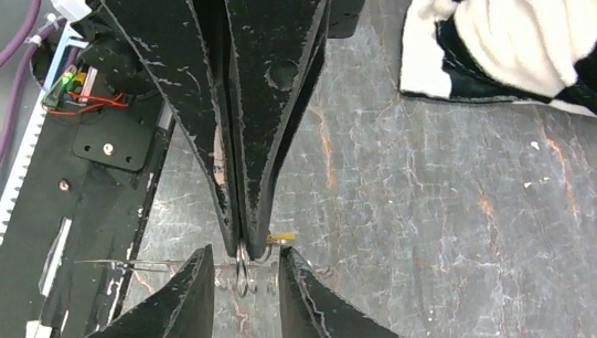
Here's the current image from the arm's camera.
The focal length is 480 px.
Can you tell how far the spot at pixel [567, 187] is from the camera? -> 545 millimetres.
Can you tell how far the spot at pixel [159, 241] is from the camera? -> 435 millimetres.
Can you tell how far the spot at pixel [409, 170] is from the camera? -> 510 millimetres.
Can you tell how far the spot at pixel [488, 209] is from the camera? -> 518 millimetres.
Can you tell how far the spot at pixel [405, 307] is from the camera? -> 470 millimetres.
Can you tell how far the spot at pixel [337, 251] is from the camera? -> 470 millimetres.
